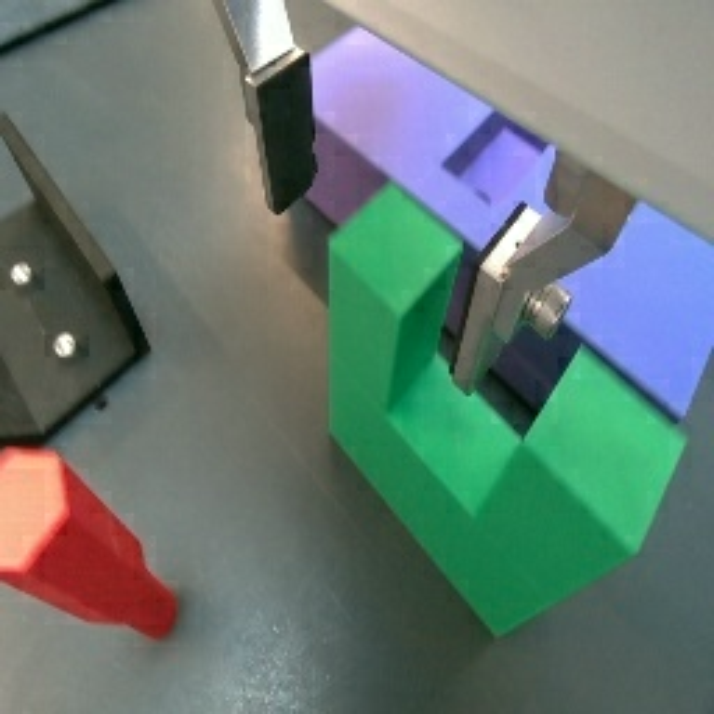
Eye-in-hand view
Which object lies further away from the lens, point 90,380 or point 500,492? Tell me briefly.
The farther one is point 90,380.
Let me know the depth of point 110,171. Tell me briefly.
Estimated at 28.9cm.
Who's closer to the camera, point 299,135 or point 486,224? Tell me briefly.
Point 299,135, I think.
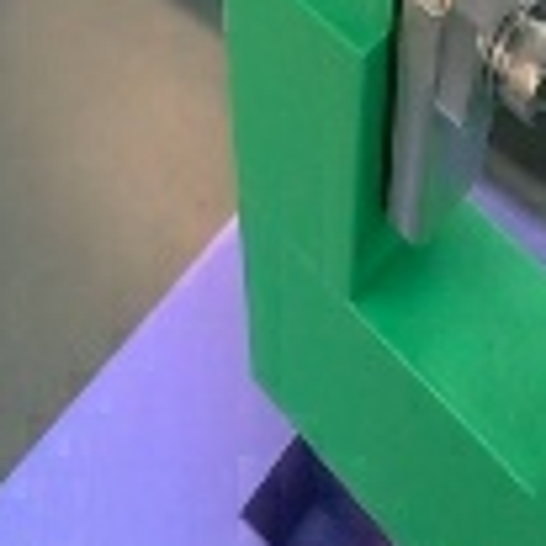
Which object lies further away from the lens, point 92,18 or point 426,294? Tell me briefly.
The farther one is point 92,18.
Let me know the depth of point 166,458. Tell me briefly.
Estimated at 26.1cm.
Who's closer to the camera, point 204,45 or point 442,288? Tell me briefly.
Point 442,288, I think.
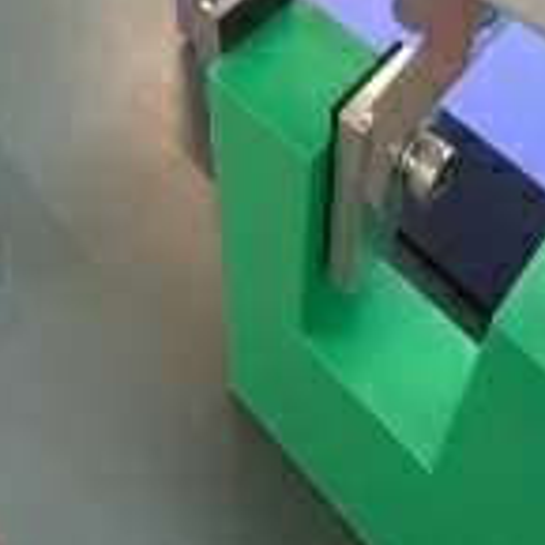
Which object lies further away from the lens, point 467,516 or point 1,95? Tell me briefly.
The farther one is point 1,95.
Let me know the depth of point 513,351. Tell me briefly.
Estimated at 10.0cm.
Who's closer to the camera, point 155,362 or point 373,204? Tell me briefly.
Point 373,204, I think.
